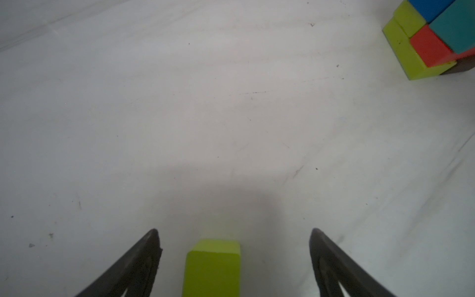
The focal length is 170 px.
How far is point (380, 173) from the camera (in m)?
0.132
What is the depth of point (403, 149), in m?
0.138
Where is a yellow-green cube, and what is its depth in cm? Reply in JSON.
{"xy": [408, 16], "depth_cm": 14.8}
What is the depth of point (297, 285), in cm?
11.2
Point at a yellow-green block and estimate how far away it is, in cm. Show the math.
Pixel: (213, 259)
Edges: (185, 267), (240, 269)
Size in pixels = √((240 - 185)² + (269 - 267)²) = 55 px
True size ≈ 2.9 cm
Distance = focal length × true size / size in pixels = 170 × 2.9 / 55 = 9.0 cm
